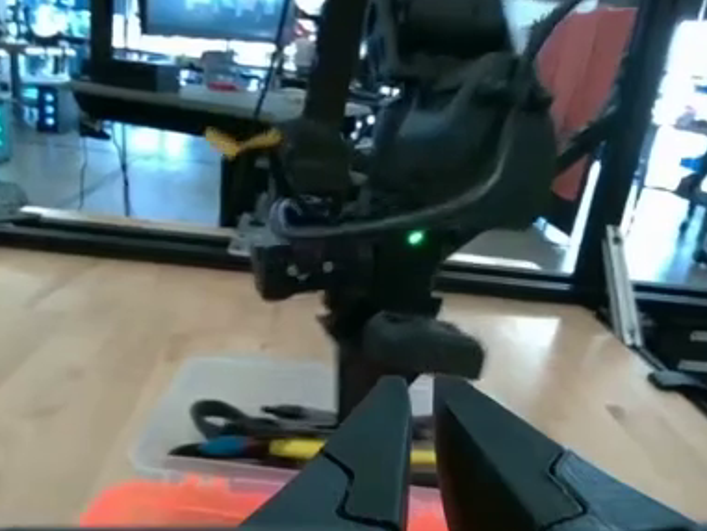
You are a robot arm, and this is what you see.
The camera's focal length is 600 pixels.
depth excess of pixel (693, 327) over pixel (520, 465) ... 0.680 metres.
pixel (245, 299) z-depth ... 0.622 metres.
pixel (524, 138) vs pixel (134, 429) nearer camera ... Pixel (524, 138).
camera depth of pixel (156, 409) ... 0.410 metres.
pixel (121, 91) distance to camera ... 1.117 metres.
